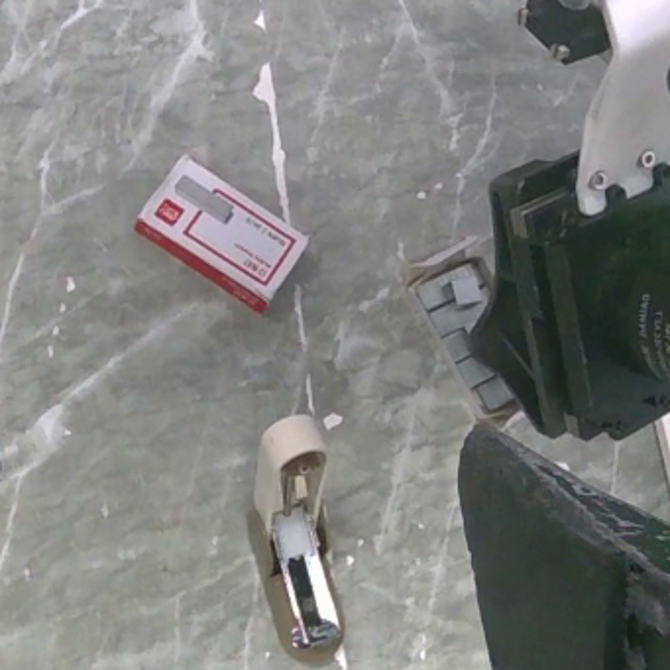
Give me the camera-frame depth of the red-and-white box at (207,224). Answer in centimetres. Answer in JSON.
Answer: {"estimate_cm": 37.1}
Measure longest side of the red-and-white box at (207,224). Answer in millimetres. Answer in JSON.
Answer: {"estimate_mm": 67}
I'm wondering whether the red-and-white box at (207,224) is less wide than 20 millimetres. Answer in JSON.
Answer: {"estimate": false}
